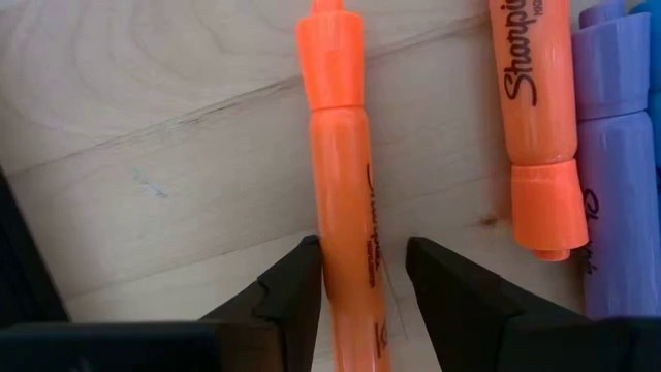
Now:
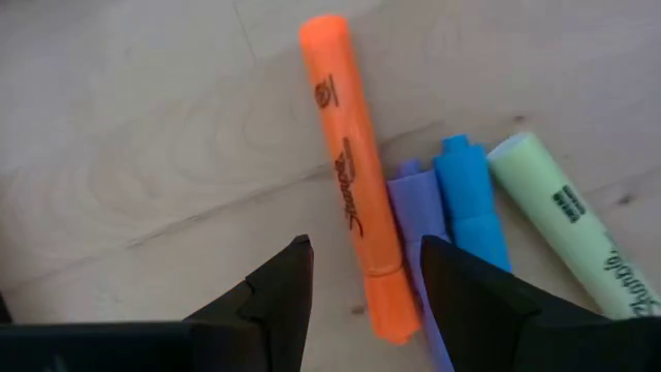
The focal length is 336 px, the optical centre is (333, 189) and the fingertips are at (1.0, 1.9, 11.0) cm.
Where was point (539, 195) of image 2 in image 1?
out of view
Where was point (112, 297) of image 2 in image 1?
[156, 187]
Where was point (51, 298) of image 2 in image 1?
[72, 187]
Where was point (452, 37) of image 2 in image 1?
out of view
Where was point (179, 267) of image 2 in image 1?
[257, 151]
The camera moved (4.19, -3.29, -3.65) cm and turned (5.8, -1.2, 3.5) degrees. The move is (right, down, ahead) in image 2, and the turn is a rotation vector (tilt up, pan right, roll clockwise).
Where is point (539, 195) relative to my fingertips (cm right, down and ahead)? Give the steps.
Same point in image 1: out of view, so can't triangulate
Depth ≈ 11.7 cm
Right of the camera = (x - centre x) * depth / focal length = (539 - 333) * 11.7 / 336 = 7.2 cm
Down from the camera = (y - centre y) * depth / focal length = (195 - 189) * 11.7 / 336 = 0.2 cm
Offset = (right, down, depth) - fingertips = (7.2, 0.2, 11.7) - (1.0, 1.9, 11.0) = (6.2, -1.7, 0.7) cm
Between the fingers? no
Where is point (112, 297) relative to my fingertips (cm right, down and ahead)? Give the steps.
Same point in image 1: (156, 187)
Lens distortion: small
With the camera's turn undone = (156, 187) rotated by (-5.8, 1.2, -3.5) degrees = (165, 232)
Parallax in y = 232 - 297 = -65 px
Pixels from centre = 232 - 189 = 43 px
Depth = (focal length * move down - pixels from centre * move ahead) / parallax = (336 * (-3.29) - 43 * (-3.65)) / (-65) = (-1105.44 - (-156.95)) / (-65) = -948.49 / (-65) = 14.6 cm
Right of the camera ≈ -9.7 cm
Down from the camera ≈ 4.8 cm
Offset = (right, down, depth) - fingertips = (-9.7, 4.8, 14.6) - (1.0, 1.9, 11.0) = (-10.7, 2.9, 3.6) cm
Between the fingers? no
